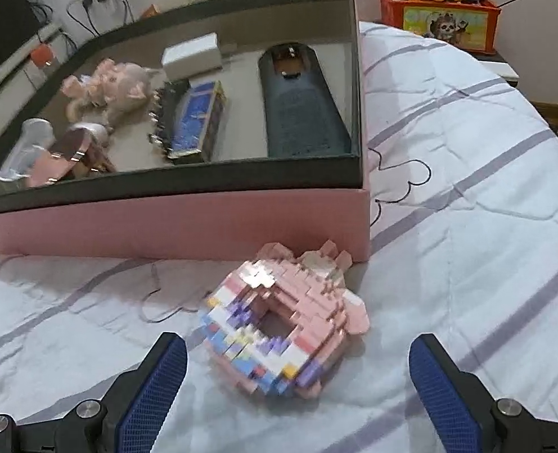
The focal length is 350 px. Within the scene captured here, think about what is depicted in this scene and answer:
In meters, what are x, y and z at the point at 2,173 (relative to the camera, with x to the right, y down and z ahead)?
(-0.186, -0.039, 0.177)

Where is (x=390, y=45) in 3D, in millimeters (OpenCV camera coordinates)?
(91, -155, 254)

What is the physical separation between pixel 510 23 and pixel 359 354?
52.97 inches

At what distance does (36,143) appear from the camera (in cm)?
20.1

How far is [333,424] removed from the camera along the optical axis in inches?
4.28

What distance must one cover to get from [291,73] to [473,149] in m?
0.127

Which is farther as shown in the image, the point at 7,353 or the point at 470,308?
the point at 7,353

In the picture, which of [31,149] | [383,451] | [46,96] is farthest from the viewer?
[46,96]

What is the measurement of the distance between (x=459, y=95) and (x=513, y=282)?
140mm

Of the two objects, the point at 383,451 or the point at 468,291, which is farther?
the point at 468,291

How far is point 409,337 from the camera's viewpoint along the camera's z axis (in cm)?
12.2

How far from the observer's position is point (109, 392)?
0.255 feet

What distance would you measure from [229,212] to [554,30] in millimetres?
1461

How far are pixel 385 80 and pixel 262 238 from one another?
159 millimetres

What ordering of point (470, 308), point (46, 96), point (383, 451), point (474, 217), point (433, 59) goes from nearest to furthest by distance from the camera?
point (383, 451) → point (470, 308) → point (474, 217) → point (433, 59) → point (46, 96)

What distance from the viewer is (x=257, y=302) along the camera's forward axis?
12.7 centimetres

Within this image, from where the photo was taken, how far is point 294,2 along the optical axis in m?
0.259

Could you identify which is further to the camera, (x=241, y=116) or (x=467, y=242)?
(x=241, y=116)

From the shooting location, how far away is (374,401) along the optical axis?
111 millimetres

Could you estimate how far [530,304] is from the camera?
11.5 cm

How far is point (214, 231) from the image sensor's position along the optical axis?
0.471 feet

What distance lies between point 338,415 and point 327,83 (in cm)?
19.6

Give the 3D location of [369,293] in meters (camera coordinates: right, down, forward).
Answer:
(0.037, 0.027, 0.137)
